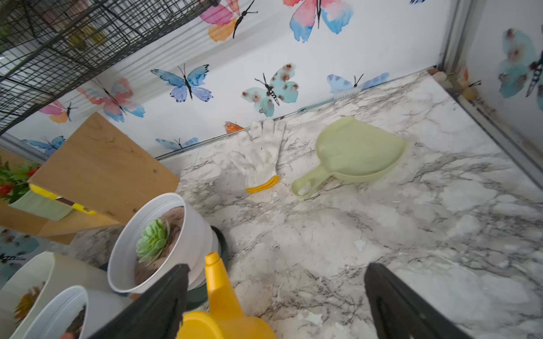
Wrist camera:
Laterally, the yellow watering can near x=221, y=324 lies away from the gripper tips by 5.2 centimetres left.
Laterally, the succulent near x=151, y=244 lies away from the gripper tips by 17.1 centimetres left.
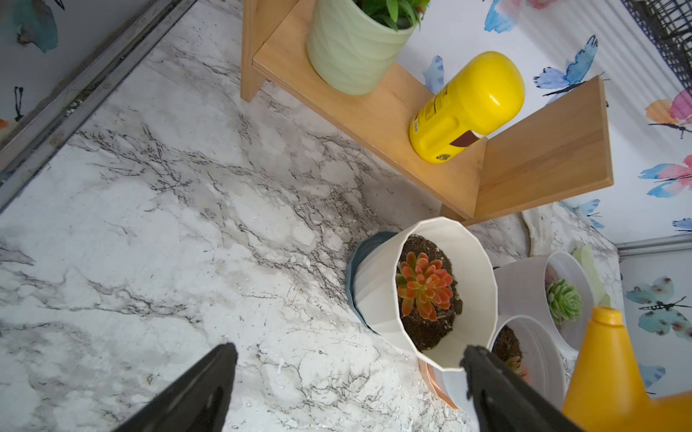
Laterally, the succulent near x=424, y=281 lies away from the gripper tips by 7.7 centimetres right.
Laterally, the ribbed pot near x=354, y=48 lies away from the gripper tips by 0.5 centimetres right.
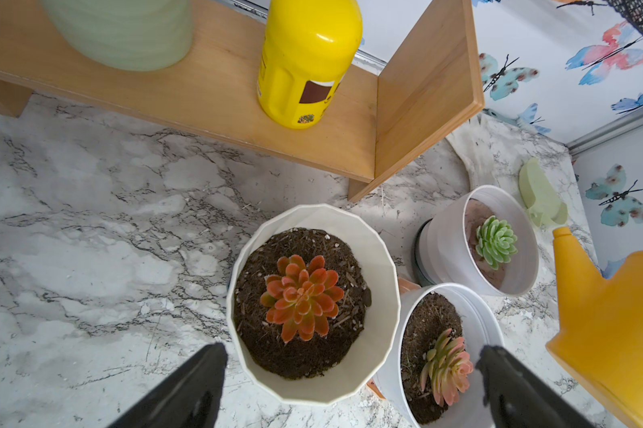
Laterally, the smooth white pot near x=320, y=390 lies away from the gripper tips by 2.4 centimetres left.
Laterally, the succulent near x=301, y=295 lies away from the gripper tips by 4.0 centimetres left.
